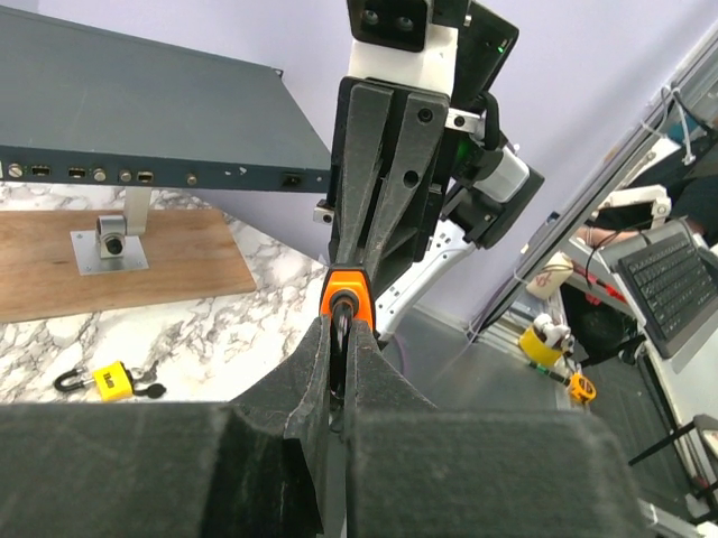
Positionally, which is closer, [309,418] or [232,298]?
[309,418]

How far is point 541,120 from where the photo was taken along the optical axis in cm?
71.4

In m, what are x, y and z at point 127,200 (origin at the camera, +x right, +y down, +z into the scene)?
(-0.361, -0.114, 0.670)

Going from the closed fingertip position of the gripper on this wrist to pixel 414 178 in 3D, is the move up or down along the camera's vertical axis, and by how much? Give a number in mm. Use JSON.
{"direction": "up", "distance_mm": 70}

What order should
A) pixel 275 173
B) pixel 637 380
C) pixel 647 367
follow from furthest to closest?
pixel 647 367 → pixel 637 380 → pixel 275 173

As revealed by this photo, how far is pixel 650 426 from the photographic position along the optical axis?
7.689 feet

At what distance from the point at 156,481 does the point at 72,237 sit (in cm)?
82.3

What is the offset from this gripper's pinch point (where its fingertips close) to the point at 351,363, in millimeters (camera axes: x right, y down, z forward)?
(4, 2, -47)

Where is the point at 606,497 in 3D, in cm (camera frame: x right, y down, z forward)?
(1.7, 1.6, 3.1)

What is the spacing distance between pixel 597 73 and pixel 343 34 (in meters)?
0.40

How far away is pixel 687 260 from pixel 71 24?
3.297 feet

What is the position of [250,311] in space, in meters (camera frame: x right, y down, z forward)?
(-0.196, 0.064, 0.773)

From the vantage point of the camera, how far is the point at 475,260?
2.931ft

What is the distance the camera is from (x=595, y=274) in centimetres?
78.8

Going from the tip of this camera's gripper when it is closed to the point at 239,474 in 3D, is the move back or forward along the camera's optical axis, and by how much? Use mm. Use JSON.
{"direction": "back", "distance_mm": 114}

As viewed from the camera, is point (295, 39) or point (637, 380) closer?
point (295, 39)

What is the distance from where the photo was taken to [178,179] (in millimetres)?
497

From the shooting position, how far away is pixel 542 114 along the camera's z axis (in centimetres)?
70.8

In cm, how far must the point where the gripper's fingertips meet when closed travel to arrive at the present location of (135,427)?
11.7

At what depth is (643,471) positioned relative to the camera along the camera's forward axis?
2.08 meters

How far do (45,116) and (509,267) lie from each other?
2.539 ft

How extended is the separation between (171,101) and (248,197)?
382 millimetres

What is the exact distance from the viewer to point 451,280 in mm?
933

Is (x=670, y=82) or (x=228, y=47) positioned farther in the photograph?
(x=228, y=47)

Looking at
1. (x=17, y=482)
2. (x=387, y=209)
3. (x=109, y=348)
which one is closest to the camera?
(x=17, y=482)

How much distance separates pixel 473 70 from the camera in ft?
0.95

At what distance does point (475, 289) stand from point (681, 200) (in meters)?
0.77
